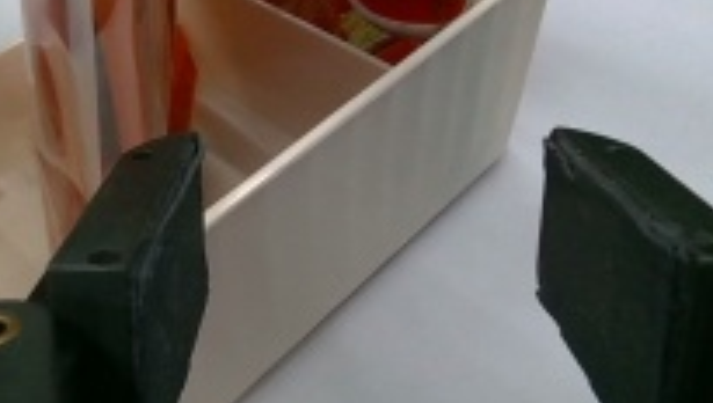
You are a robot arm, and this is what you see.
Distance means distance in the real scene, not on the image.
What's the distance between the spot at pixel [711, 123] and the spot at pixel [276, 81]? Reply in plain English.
169 mm

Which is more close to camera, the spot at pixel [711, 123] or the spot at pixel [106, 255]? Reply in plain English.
The spot at pixel [106, 255] is closer.

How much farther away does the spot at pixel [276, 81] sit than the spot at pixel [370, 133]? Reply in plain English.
86 mm.

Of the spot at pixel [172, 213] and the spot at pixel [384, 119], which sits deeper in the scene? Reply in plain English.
The spot at pixel [384, 119] is further.

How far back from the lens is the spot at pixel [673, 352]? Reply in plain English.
76 mm.

